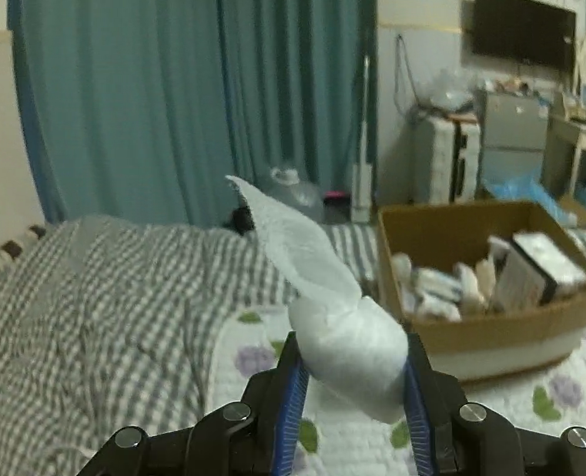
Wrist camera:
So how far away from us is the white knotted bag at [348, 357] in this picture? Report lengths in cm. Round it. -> 10 cm.
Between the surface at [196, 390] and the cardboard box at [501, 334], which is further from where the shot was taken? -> The surface at [196, 390].
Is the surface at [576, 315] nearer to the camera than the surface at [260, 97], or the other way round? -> The surface at [576, 315].
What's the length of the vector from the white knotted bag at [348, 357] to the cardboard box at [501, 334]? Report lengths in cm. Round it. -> 24 cm.
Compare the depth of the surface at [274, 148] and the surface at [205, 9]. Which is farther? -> The surface at [274, 148].
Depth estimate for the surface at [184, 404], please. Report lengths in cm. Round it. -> 34 cm.
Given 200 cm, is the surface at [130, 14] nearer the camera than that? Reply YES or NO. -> YES.
